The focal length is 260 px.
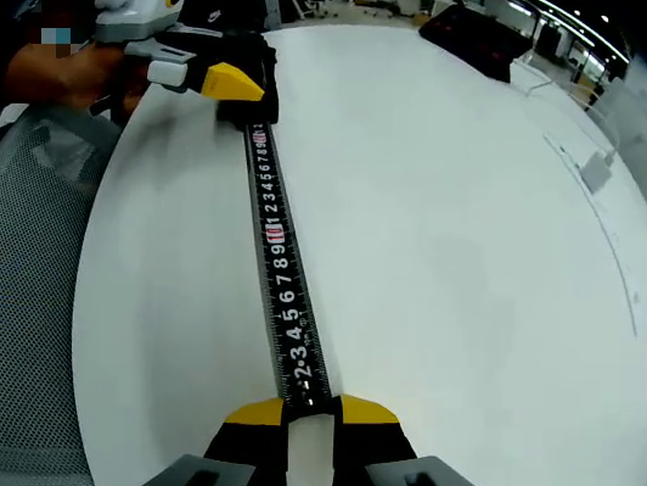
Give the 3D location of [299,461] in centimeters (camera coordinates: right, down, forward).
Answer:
(-1.1, 11.6, 10.1)

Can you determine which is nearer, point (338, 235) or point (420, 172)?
point (338, 235)

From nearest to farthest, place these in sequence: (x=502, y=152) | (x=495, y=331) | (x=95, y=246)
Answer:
(x=495, y=331) → (x=95, y=246) → (x=502, y=152)

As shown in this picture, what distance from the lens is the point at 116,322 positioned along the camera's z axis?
13.7 cm

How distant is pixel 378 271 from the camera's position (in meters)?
0.15

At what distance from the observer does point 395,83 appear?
0.25 meters

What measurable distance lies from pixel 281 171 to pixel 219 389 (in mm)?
156

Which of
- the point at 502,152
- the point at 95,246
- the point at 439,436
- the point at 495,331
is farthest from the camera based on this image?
the point at 502,152

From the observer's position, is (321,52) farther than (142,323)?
Yes

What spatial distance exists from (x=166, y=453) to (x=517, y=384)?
0.759 ft

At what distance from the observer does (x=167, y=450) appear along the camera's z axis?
99 millimetres

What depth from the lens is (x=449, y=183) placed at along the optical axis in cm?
18.1

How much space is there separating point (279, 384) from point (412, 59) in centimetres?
43.1

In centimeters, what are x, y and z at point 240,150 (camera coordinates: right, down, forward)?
(-7.1, -8.2, 20.6)

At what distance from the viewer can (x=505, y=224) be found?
164 mm

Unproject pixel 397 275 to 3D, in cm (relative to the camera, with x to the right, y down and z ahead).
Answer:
(4.4, 1.9, 14.9)

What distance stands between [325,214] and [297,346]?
0.09 meters

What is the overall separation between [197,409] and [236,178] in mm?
166

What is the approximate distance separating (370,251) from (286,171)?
0.09 metres

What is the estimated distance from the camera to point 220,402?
11.7 centimetres

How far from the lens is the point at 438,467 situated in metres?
0.04

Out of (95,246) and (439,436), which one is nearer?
(439,436)

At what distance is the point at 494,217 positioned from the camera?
0.17m
